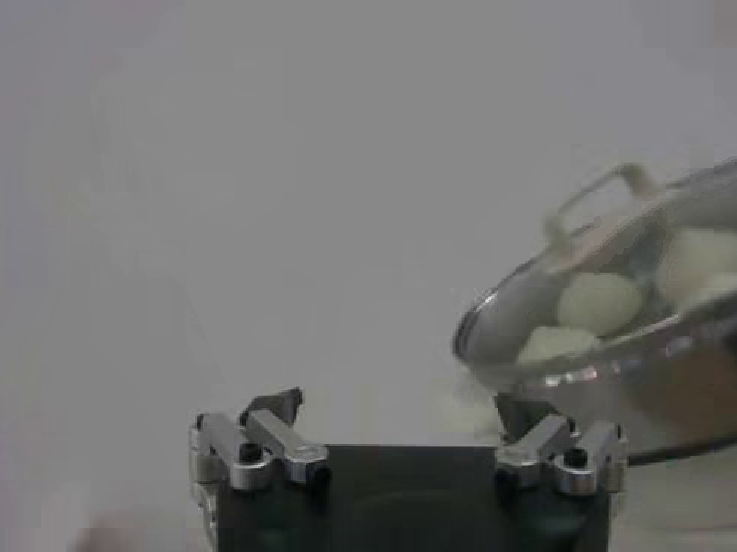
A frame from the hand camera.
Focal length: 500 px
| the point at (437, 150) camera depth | 68.0 centimetres. |
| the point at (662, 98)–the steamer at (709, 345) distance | 57.4 centimetres. |
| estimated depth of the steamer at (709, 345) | 23.5 centimetres. |
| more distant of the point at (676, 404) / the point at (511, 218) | The point at (511, 218). |
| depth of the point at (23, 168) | 63.1 centimetres. |
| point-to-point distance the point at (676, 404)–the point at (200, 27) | 66.3 centimetres. |
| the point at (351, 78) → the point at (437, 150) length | 14.9 centimetres. |
